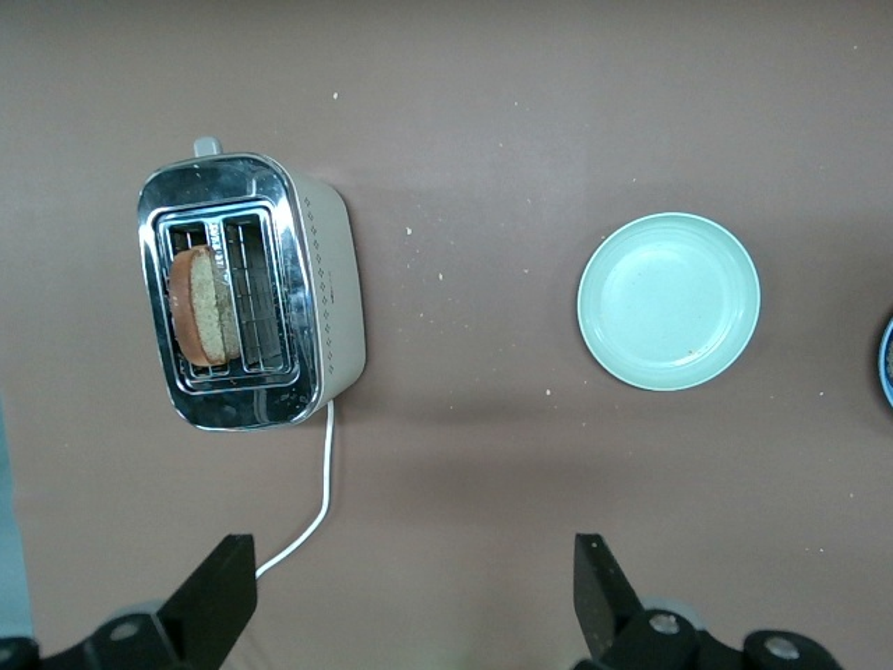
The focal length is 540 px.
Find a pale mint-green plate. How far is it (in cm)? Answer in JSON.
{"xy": [670, 299], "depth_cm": 61.2}
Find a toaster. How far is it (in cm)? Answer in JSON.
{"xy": [328, 299], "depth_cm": 52.2}
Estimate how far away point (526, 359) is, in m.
0.644
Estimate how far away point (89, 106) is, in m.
0.654
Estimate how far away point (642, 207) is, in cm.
60.8
